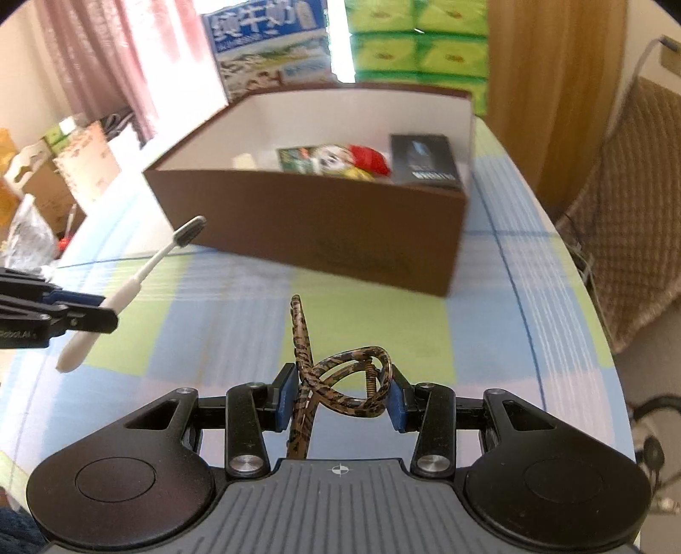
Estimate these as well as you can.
Along the viewing direction, how far away is the open brown box seen at x=323, y=222? (in millimetres)
=> 267 mm
What's the depth to the black carton seen at x=425, y=164? (in millimetres)
=> 345 mm
Which of these two is further from the camera: the spot at pixel x=341, y=235, the milk carton box seen at x=267, y=46?
=> the milk carton box seen at x=267, y=46
Find the distance between the spot at pixel x=274, y=151 and the camera. (in millimetres)
=> 468 mm
What is the distance between the camera and the spot at pixel x=207, y=119? (in millimetres)
=> 366 mm
Please tell me the depth of the spot at pixel x=196, y=43 as seen from the camera. (in millimetres)
=> 1042 mm
distance camera the spot at pixel x=565, y=77
(in millimetres)
=> 488 mm
